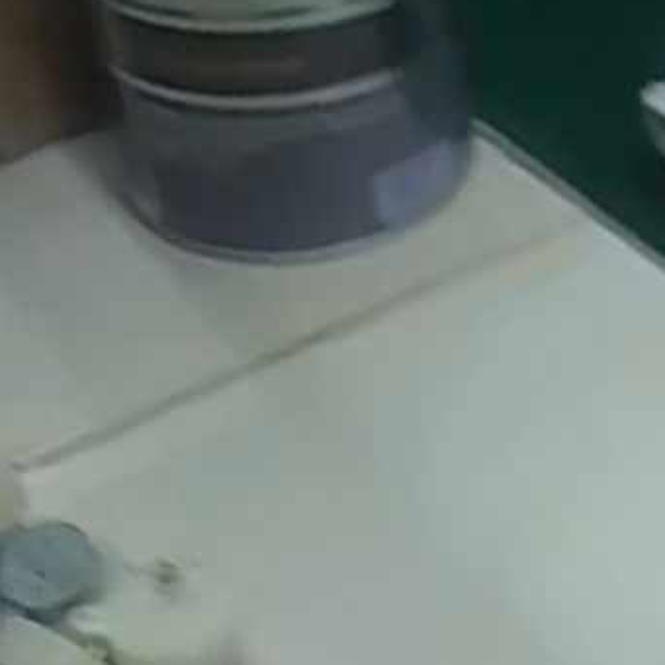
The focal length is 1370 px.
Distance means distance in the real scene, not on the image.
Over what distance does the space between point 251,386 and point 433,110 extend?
0.367 ft

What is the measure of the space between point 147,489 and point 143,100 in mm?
131

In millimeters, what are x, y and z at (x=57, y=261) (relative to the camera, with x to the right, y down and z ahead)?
(-94, -24, 479)

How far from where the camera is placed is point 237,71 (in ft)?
1.384

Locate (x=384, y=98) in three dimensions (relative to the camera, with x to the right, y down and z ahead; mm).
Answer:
(16, -73, 443)

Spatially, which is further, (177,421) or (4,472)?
(177,421)

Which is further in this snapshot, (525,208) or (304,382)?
(525,208)

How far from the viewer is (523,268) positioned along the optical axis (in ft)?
1.505

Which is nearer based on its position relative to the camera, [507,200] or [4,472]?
[4,472]

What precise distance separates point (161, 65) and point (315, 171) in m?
0.060

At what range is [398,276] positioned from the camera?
45.8cm

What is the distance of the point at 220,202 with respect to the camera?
45.2cm

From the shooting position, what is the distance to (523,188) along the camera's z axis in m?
0.489

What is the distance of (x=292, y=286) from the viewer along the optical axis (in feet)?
1.499

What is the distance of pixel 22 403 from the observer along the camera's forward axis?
1.376 feet

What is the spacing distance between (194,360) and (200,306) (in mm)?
27

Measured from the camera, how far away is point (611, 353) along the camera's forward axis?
1.333 ft

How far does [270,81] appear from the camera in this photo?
0.423 m

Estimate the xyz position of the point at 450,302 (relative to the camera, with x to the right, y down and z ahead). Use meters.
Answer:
(0.038, -0.009, 0.446)

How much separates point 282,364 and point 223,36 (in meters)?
0.099

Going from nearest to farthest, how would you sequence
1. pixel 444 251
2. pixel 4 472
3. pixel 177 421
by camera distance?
1. pixel 4 472
2. pixel 177 421
3. pixel 444 251

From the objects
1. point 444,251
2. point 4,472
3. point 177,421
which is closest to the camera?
point 4,472

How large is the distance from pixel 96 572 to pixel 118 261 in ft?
0.518
